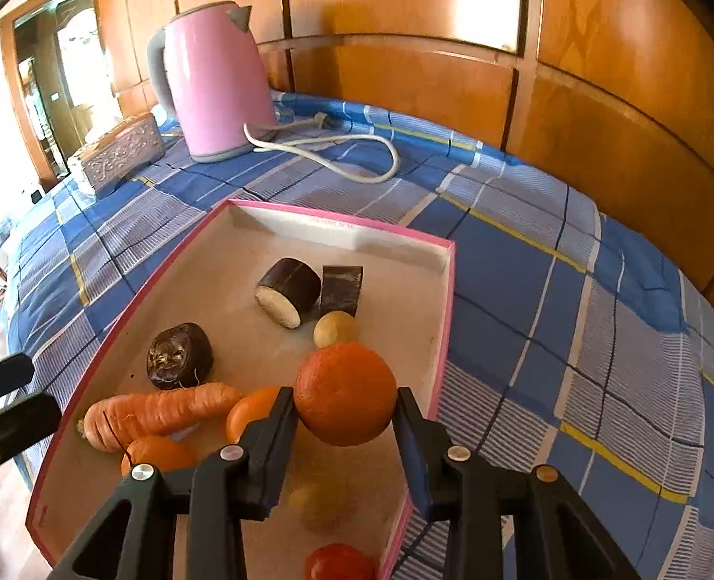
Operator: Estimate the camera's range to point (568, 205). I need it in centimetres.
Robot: I'd estimate 27.6 centimetres.
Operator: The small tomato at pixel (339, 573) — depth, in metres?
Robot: Roughly 0.080 metres.
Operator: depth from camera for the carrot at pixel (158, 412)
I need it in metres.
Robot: I'd say 0.120 metres.
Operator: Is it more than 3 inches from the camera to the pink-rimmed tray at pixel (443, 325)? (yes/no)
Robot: yes
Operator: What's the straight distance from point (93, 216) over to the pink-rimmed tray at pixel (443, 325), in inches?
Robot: It's about 19.4 inches.
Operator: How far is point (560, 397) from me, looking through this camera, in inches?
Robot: The camera is 6.2 inches from point (560, 397).
